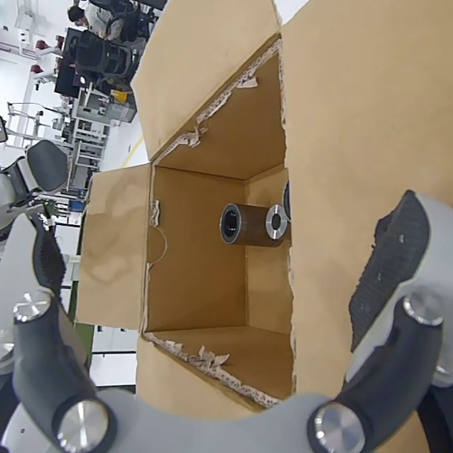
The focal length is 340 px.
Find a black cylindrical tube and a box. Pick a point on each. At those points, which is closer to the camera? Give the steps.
Black cylindrical tube: pixel (241, 220), depth: about 44.0 cm
Box: pixel (417, 33), depth: about 12.0 cm
Comparison: 12.0 < 44.0
Closer: box
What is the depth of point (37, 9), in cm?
598.1
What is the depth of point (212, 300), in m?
0.508
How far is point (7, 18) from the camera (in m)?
6.284
